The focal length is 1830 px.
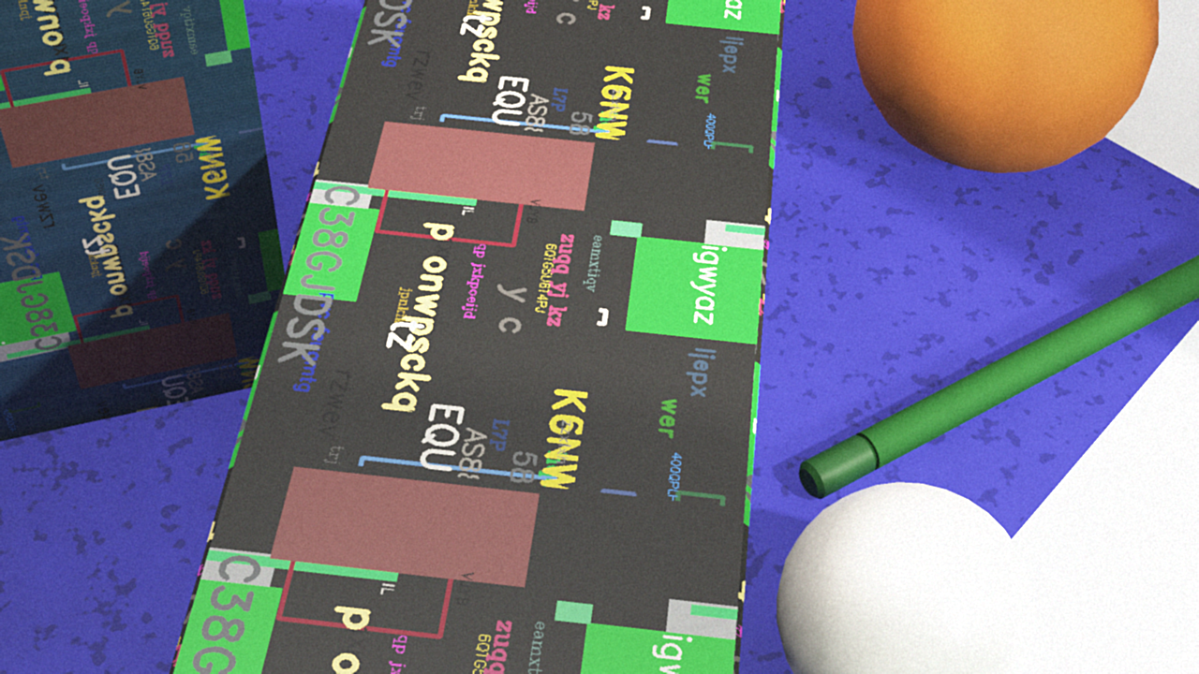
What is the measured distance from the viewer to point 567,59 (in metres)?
0.31

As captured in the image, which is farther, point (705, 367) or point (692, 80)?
point (692, 80)

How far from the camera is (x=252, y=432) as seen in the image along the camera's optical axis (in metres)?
0.26

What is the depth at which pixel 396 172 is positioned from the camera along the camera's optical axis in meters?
0.29

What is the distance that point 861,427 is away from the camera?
1.173 feet

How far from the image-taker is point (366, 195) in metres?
0.29

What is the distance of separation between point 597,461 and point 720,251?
0.146 ft

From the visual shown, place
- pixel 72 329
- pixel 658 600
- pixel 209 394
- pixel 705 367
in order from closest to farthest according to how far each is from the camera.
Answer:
pixel 658 600, pixel 705 367, pixel 72 329, pixel 209 394

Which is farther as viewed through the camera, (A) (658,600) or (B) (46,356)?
(B) (46,356)

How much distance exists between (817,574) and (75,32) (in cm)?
14.4

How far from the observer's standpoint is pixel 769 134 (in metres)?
0.30

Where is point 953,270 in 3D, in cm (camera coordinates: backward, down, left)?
(-38.4, -1.4, -7.4)

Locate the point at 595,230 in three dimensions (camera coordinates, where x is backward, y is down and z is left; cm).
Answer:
(-28.4, -1.7, 0.1)

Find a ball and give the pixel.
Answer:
(905, 588)

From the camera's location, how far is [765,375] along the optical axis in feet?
1.20

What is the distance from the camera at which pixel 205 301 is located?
33.5 centimetres

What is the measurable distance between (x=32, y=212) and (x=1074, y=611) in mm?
197

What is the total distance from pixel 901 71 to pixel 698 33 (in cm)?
7.4
